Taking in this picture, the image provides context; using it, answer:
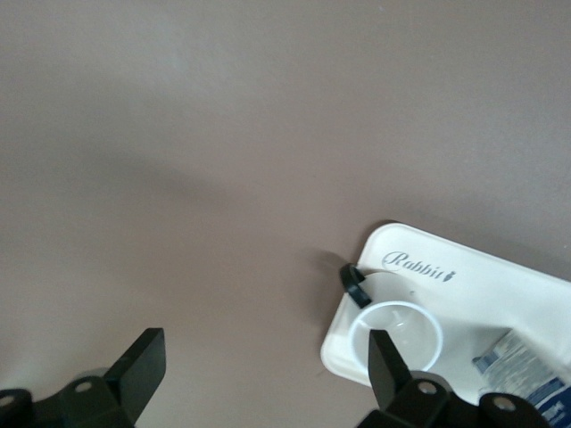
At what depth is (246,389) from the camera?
1.616ft

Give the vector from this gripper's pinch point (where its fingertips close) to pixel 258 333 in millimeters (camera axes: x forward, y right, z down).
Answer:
(304, -31, 95)

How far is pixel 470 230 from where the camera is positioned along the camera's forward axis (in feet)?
1.330

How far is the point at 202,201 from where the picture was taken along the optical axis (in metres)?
0.432

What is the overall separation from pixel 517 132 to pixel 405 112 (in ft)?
0.402

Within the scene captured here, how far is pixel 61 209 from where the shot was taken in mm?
455

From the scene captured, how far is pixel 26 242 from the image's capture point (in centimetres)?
47.3

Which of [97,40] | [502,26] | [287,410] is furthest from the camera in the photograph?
[287,410]

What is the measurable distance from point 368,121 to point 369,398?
1.210ft

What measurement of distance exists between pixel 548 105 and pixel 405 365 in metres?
0.380

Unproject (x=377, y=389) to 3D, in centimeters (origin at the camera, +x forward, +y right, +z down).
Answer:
(13.4, 3.5, 6.7)

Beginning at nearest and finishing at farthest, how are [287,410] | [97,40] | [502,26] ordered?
[502,26]
[97,40]
[287,410]

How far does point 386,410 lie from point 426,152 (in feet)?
1.146

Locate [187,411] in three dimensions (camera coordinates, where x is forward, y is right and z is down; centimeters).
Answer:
(51.3, -15.0, 29.0)

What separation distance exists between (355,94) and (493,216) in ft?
0.700

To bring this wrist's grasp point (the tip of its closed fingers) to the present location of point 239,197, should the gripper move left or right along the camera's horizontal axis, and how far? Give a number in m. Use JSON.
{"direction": "left", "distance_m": 0.050}

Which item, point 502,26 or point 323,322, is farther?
point 323,322

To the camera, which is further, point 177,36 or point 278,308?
point 278,308

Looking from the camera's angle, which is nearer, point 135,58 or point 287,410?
point 135,58

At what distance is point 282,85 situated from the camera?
1.275ft

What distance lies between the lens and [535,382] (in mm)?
351

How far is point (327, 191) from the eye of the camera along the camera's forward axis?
41.2cm

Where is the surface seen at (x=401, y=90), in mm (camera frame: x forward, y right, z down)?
(377, 124, -139)

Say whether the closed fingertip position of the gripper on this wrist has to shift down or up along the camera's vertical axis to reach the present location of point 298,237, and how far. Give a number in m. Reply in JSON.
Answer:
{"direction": "up", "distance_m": 0.038}

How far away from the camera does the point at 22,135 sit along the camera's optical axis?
436 mm

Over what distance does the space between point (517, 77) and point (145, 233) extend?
46.8 centimetres

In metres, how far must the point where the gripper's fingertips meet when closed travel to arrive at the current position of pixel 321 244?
0.271
